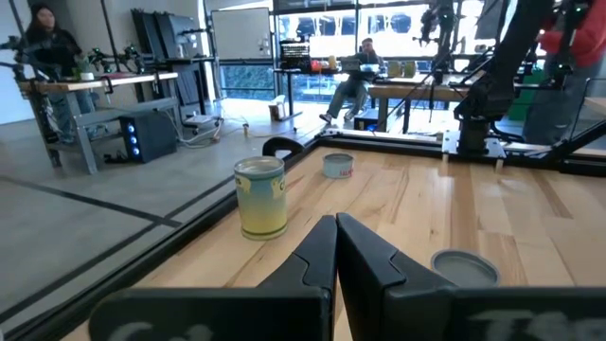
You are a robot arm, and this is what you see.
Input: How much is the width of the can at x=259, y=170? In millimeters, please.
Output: Close to 63 millimeters.
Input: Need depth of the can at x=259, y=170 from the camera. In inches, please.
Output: Maybe 16 inches.
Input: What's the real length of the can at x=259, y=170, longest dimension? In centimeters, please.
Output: 11 centimeters or so.
